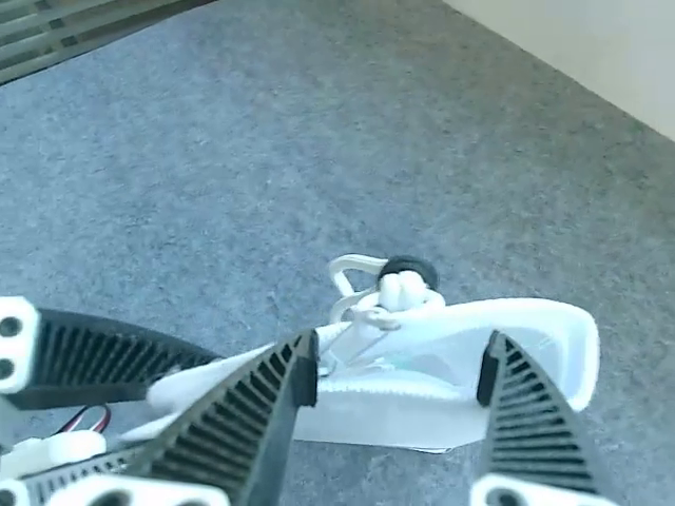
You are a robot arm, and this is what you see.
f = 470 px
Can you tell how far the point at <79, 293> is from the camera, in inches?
about 14.7in
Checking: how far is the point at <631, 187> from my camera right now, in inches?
about 16.2in
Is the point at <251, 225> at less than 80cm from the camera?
yes
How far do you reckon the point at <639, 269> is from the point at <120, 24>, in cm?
about 62.5cm
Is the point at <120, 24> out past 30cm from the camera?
yes
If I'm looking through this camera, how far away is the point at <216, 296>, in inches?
about 14.5in
